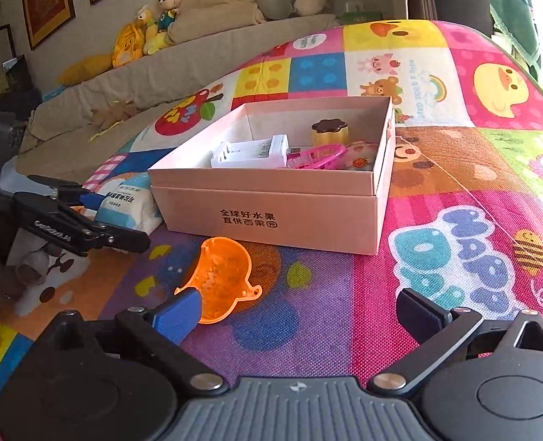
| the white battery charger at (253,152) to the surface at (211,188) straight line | 10.5 cm |
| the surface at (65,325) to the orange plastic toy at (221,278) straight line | 13.6 cm |
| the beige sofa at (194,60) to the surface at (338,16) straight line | 65.7 cm |
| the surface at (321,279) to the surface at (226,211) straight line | 9.5 cm |
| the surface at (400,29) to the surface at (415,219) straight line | 47.6 cm |
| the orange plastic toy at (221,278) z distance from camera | 20.8 cm |
